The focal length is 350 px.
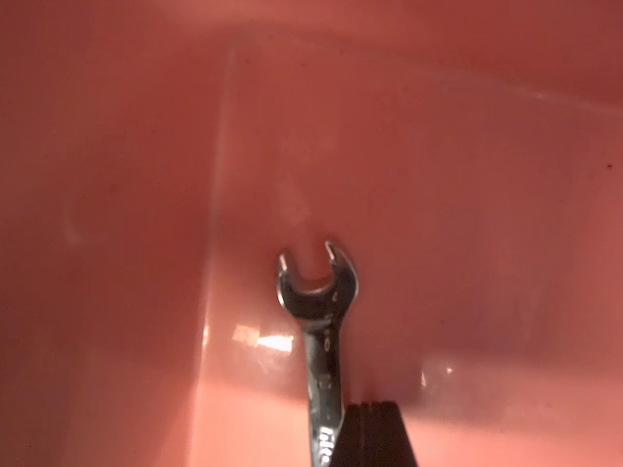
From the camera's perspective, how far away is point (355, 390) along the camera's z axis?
9.6cm

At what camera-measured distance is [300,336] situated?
94 mm

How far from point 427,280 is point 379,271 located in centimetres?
1.3

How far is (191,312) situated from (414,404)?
0.065 meters

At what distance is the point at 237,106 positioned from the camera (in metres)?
0.084

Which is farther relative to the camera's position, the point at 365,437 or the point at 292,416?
the point at 292,416

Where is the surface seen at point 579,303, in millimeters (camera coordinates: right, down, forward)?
(71, 17, 84)

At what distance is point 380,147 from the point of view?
3.22 inches

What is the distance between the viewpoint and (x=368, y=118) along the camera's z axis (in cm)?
8.1

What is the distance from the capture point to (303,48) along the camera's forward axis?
0.257 feet

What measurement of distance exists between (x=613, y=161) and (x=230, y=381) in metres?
0.112

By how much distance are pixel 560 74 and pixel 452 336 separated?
6.4cm

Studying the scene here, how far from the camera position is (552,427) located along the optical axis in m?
0.092

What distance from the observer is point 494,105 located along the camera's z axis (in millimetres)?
76

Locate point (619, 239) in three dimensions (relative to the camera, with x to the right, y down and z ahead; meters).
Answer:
(0.078, 0.001, 0.080)

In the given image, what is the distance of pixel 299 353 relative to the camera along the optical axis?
9.6cm

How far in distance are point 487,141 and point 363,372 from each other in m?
0.064

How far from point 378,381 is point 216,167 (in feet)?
0.220

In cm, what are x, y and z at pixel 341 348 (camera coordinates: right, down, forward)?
(0.8, 2.9, 9.3)
